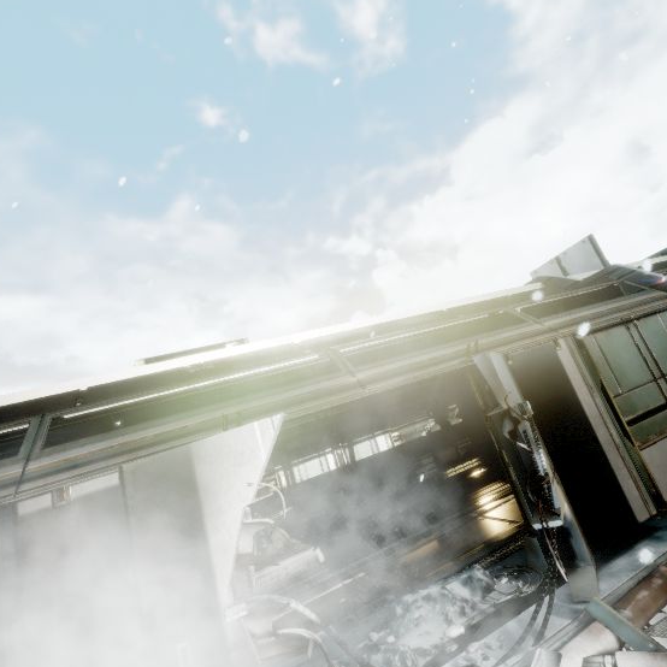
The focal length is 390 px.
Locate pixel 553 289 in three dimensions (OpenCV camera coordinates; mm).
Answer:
(5758, -1141, 9775)

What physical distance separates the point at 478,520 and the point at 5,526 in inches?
344

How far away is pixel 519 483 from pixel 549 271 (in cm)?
1594

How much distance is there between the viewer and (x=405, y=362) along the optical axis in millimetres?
5474

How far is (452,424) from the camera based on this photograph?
46.1 feet

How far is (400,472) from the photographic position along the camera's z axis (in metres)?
13.0

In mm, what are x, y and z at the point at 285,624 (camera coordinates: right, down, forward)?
(-827, 5210, 7170)

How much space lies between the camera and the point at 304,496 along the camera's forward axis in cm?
1191

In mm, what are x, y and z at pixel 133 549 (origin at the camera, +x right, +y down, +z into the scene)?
(-1667, 1808, 3380)

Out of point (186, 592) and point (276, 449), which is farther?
point (276, 449)

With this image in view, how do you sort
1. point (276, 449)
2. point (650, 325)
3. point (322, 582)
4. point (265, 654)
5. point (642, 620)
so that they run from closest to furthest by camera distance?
point (265, 654), point (642, 620), point (650, 325), point (322, 582), point (276, 449)

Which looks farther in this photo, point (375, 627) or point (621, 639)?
point (375, 627)

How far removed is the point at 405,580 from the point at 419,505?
3830 millimetres

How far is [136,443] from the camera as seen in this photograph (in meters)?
4.19

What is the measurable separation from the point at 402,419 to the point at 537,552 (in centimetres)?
872

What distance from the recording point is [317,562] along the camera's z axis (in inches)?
376

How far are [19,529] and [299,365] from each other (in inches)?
148

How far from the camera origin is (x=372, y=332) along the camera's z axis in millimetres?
7771

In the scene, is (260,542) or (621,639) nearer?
(621,639)

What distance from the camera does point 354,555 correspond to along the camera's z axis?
379 inches

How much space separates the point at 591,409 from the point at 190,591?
5582mm

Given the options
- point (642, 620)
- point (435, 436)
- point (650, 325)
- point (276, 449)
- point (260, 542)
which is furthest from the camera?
point (435, 436)

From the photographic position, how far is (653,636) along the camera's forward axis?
340 centimetres
